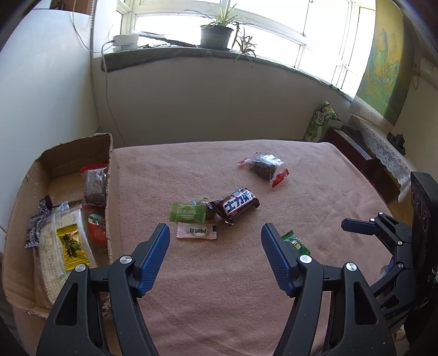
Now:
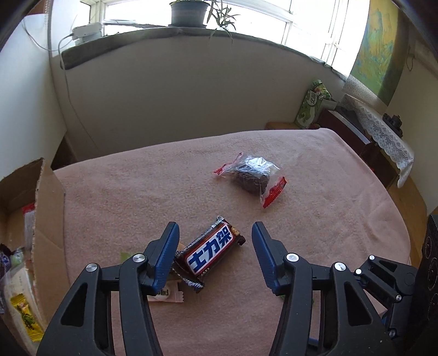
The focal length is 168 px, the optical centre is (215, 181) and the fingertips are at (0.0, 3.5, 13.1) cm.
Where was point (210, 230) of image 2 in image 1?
[237, 192]
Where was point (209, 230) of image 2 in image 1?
[236, 192]
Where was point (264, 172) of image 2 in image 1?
[273, 163]
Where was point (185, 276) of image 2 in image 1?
[221, 216]
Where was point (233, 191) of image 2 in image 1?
[251, 175]
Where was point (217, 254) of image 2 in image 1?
[242, 205]
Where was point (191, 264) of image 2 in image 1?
[225, 207]
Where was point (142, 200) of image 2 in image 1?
[187, 174]
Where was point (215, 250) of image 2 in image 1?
[241, 202]
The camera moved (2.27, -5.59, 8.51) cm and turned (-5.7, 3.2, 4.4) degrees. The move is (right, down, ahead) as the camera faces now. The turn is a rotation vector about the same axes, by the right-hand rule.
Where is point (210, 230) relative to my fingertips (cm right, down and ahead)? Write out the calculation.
In image 1: (237, 192)
Lens distortion: small
Corrected for the turn = (237, 192) rotated by (5.7, -3.2, -4.4) degrees = (228, 174)
Disparity in y = 174 - 230 = -56 px
Pixels from centre = 174 - 181 = -7 px
Depth = (focal length × move down - pixels from centre × move ahead) / disparity = (168 × (-5.59) - (-7) × 8.51) / (-56) = (-939.12 - (-59.57)) / (-56) = -879.55 / (-56) = 15.7 cm
Right of the camera = (x - centre x) × depth / focal length = (210 - 215) × 15.7 / 168 = -0.5 cm
Down from the camera = (y - centre y) × depth / focal length = (230 - 181) × 15.7 / 168 = 4.6 cm
From the fingertips = (right, down, depth) - fingertips = (-0.5, 4.6, 15.7) - (0.0, 3.5, 13.1) = (-0.5, 1.1, 2.6) cm
Between the fingers? no
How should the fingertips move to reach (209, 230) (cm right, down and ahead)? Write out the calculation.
In image 1: (236, 192)
Lens distortion: small
Corrected for the turn = (236, 192) rotated by (5.7, -3.2, -4.4) degrees = (227, 174)
Disparity in y = 174 - 230 = -56 px
Pixels from centre = 174 - 181 = -7 px
Depth = (focal length × move down - pixels from centre × move ahead) / disparity = (168 × (-5.59) - (-7) × 8.51) / (-56) = (-939.12 - (-59.57)) / (-56) = -879.55 / (-56) = 15.7 cm
Right of the camera = (x - centre x) × depth / focal length = (209 - 215) × 15.7 / 168 = -0.6 cm
Down from the camera = (y - centre y) × depth / focal length = (230 - 181) × 15.7 / 168 = 4.6 cm
From the fingertips = (right, down, depth) - fingertips = (-0.6, 4.6, 15.7) - (0.0, 3.5, 13.1) = (-0.6, 1.1, 2.6) cm
Between the fingers? no
